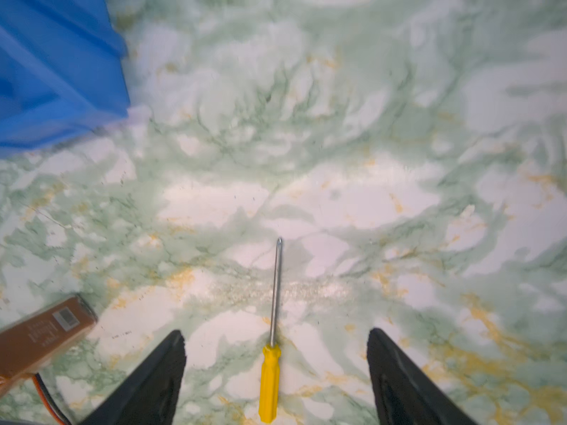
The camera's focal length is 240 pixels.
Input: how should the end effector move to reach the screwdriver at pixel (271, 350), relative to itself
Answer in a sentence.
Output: Move 0.8 centimeters right, 12.0 centimeters down and 8.1 centimeters forward.
